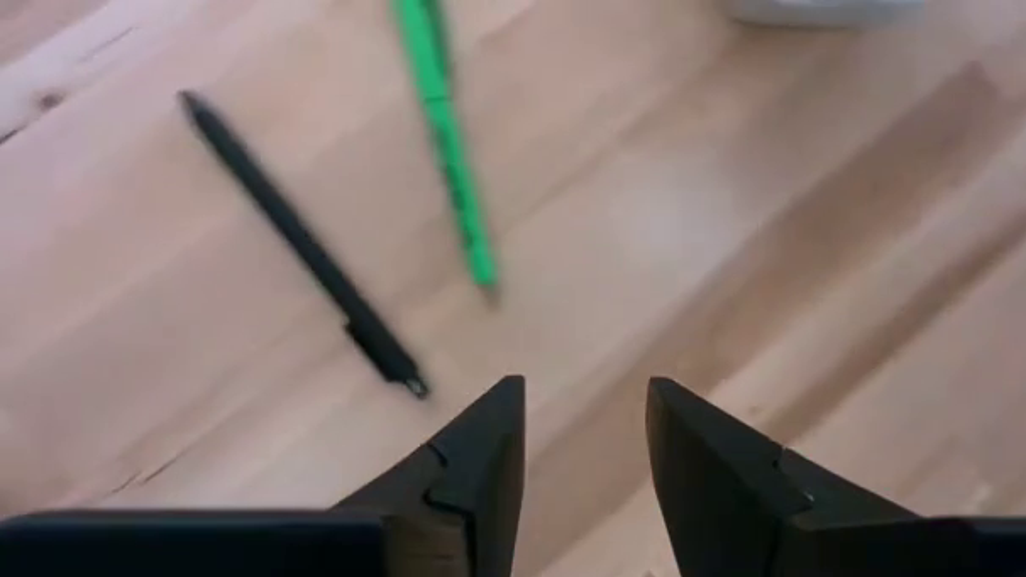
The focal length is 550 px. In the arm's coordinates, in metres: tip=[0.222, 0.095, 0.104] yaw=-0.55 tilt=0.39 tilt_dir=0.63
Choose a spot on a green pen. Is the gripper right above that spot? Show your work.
Green pen: at (468, 214)
Where the gripper would land: (526, 358)
Offset right in the image ~ -0.024 m
Offset up in the image ~ 0.059 m
Image right, in the arm's axes = (cos(yaw), sin(yaw)) = (cos(-0.55), sin(-0.55)) = (0.853, -0.523)
Image up, in the arm's axes = (-sin(yaw), cos(yaw)) = (0.523, 0.853)
Move = offset right * image right + offset up * image up = -0.024 * (0.853, -0.523) + 0.059 * (0.523, 0.853) = (0.010, 0.063) m
Goal = tip + move = (0.222, 0.095) + (0.010, 0.063) = (0.232, 0.158) m
Length of the move = sqrt(0.010**2 + 0.063**2) = 0.064 m
Lined up (within 0.02 m)? 0.064 >= 0.02, so no
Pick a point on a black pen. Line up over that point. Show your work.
Black pen: at (366, 329)
Where the gripper would land: (526, 358)
Offset right in the image ~ -0.064 m
Offset up in the image ~ 0.014 m
Image right, in the arm's axes = (cos(yaw), sin(yaw)) = (cos(-0.55), sin(-0.55)) = (0.853, -0.523)
Image up, in the arm's axes = (-sin(yaw), cos(yaw)) = (0.523, 0.853)
Move = offset right * image right + offset up * image up = -0.064 * (0.853, -0.523) + 0.014 * (0.523, 0.853) = (-0.047, 0.045) m
Goal = tip + move = (0.222, 0.095) + (-0.047, 0.045) = (0.175, 0.140) m
Length of the move = sqrt((-0.047)**2 + 0.045**2) = 0.065 m
Lined up to begin with (within 0.02 m)? 0.065 >= 0.02, so no
